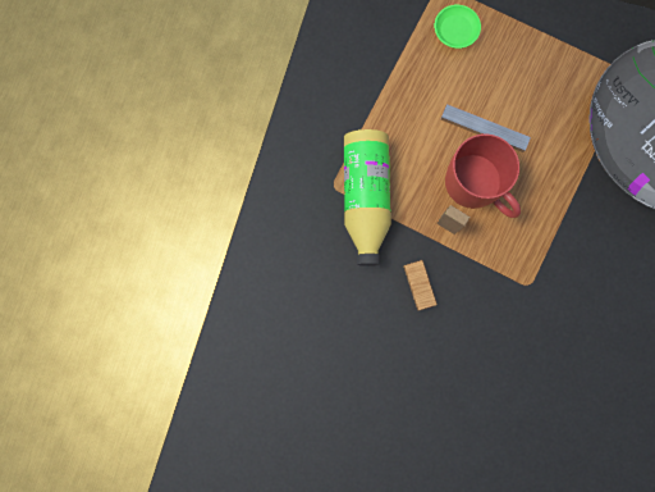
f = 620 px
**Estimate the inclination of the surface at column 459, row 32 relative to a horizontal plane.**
0 deg.

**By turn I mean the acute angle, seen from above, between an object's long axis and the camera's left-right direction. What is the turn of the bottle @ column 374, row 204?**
90 deg.

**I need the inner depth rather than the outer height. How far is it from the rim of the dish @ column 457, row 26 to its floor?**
1.0 cm.

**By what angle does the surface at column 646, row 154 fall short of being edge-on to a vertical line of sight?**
90 deg.

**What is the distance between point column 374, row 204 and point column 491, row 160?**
19.0 cm.

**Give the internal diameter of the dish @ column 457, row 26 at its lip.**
6.1 cm.

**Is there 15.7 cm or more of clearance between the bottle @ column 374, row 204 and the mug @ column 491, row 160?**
No.

